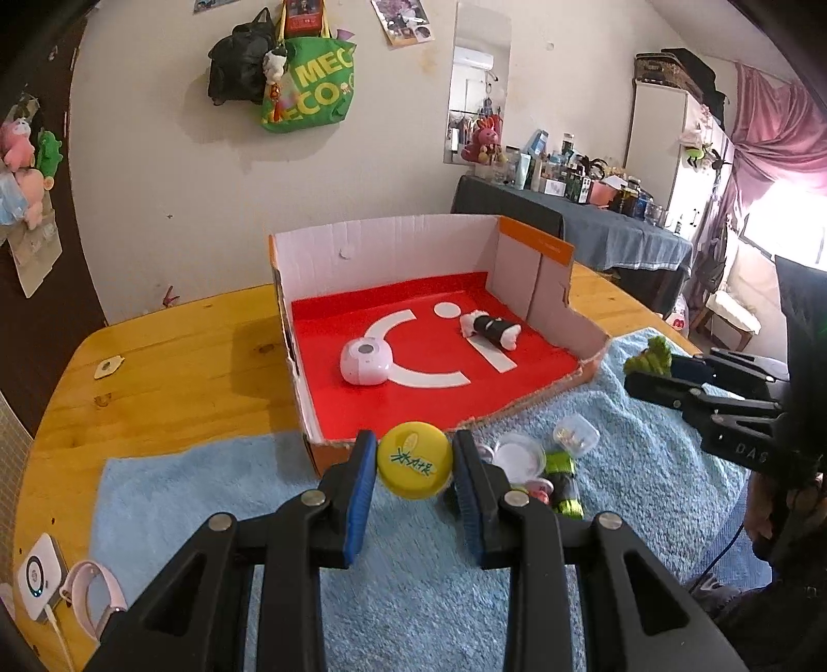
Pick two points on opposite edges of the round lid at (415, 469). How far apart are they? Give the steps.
Real size: about 3.1 cm
Edge pixels: (415, 421), (415, 500)
Size in pixels = 500 - 421 = 79 px
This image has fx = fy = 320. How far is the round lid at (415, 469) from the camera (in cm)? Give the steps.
Distance from the camera = focal length * real size / size in pixels = 320 * 3.1 / 79 = 12.6 cm
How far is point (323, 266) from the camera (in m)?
0.33
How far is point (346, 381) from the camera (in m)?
0.28
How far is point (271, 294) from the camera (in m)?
0.42
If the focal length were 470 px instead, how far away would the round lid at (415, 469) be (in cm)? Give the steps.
Distance from the camera = focal length * real size / size in pixels = 470 * 3.1 / 79 = 18.4 cm
